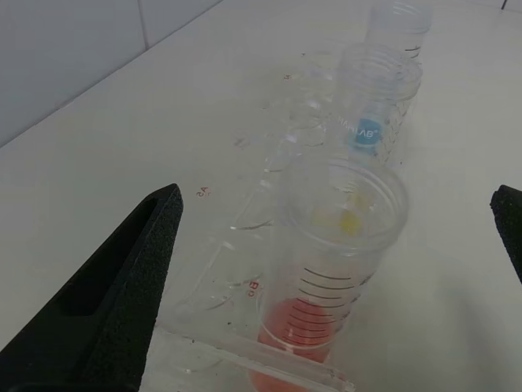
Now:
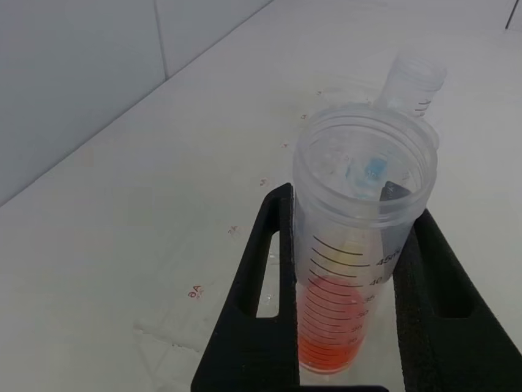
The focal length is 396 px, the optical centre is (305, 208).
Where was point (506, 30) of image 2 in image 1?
[501, 10]
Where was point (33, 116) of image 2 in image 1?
out of view
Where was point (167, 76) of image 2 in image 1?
[147, 47]
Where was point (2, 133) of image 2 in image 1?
out of view
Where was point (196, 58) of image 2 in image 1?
[179, 29]
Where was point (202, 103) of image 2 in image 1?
[185, 75]
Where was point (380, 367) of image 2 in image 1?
[381, 353]
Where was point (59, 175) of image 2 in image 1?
[23, 146]
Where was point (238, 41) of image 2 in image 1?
[224, 14]
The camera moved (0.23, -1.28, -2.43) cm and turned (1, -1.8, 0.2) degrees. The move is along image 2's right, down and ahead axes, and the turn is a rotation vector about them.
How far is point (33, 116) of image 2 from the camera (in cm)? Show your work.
Match in image 1: out of view, so can't triangulate
Depth by eye ≈ 29.2 cm
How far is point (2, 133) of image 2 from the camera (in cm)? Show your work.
Match in image 1: out of view, so can't triangulate
Depth by eye ≈ 27.2 cm
